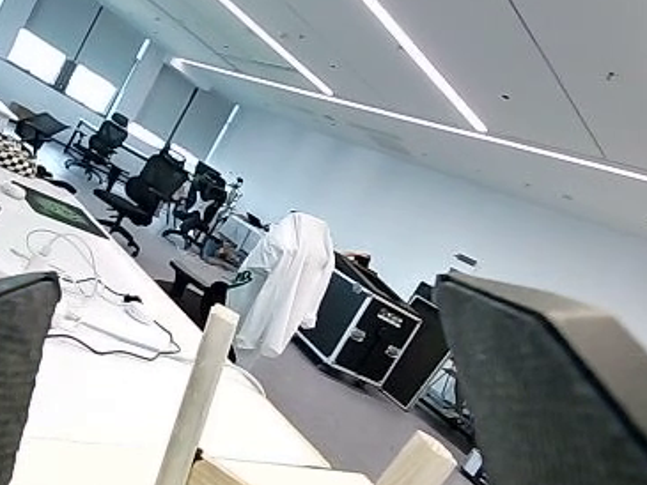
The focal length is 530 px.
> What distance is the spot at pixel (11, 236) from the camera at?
About 1.033 meters.
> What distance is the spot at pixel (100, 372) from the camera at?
About 0.709 meters.
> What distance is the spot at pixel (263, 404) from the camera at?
About 0.959 meters.
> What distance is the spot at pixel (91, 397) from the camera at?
About 0.634 meters.
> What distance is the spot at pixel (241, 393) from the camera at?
About 0.949 meters.
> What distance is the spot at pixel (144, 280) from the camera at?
About 1.273 meters.
